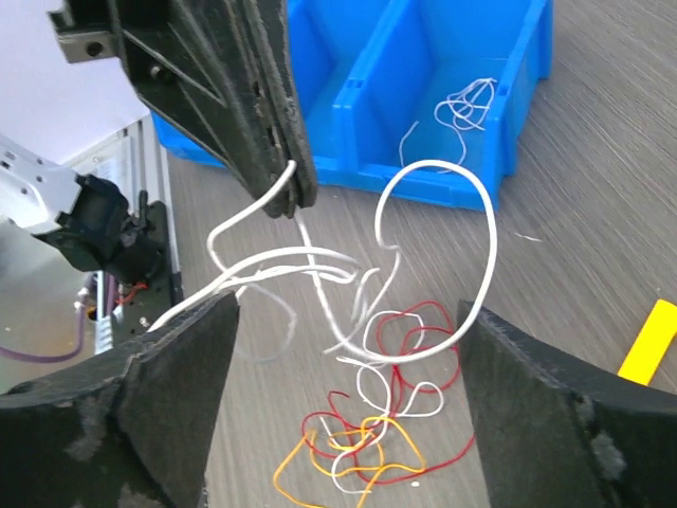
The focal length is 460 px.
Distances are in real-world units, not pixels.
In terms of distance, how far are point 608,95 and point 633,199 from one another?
0.131 metres

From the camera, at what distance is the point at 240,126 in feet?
0.481

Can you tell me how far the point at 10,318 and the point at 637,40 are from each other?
0.877m

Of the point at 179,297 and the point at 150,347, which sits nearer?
the point at 150,347

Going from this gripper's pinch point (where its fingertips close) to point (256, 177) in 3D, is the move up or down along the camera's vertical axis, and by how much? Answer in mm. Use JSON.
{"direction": "up", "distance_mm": 43}

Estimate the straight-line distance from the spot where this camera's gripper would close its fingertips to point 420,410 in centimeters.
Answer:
27.7

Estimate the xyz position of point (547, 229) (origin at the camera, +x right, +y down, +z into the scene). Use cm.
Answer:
(19.7, -2.3, 42.3)

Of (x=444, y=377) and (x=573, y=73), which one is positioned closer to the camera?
(x=444, y=377)

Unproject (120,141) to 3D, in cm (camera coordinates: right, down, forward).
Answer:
(-36.2, -18.7, 76.8)

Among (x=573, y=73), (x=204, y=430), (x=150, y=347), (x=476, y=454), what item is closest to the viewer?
(x=150, y=347)

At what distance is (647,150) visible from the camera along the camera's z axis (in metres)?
0.421

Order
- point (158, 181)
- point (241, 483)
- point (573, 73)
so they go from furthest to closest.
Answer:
point (158, 181)
point (573, 73)
point (241, 483)

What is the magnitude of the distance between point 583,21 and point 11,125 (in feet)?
2.687

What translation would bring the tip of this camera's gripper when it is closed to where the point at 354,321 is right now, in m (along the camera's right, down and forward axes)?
(0.014, 0.049, 0.305)

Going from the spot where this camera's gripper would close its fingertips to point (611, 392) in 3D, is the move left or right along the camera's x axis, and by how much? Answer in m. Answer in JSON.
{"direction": "right", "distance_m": 0.042}

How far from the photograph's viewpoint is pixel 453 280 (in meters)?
0.435

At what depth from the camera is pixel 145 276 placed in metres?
0.570

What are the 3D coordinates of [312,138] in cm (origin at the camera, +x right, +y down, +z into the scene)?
(-3.4, -15.1, 60.0)

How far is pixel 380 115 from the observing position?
486 mm

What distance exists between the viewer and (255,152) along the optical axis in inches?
5.80

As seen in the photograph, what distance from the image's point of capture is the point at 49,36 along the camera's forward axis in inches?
25.33

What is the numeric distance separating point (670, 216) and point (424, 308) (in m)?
0.228

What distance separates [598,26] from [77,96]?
734 mm

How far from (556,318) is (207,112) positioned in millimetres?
338

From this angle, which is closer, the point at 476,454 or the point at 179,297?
the point at 476,454

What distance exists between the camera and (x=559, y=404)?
2.94 inches

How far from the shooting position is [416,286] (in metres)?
0.448
